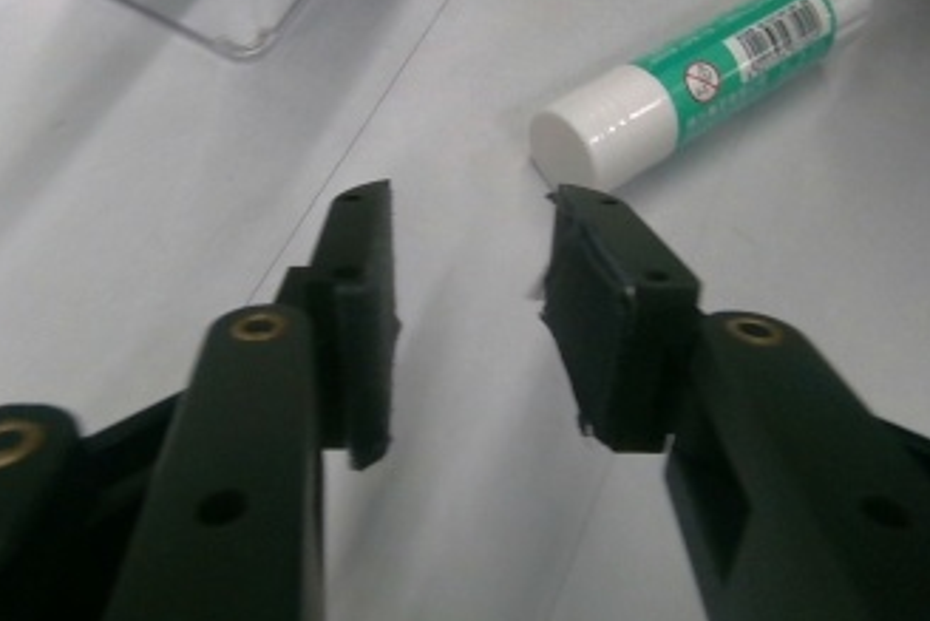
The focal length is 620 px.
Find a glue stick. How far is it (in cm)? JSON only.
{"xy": [636, 114], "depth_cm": 14.2}
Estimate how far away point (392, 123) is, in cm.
16.3
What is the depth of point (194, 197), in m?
0.152
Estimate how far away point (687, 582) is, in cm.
13.6
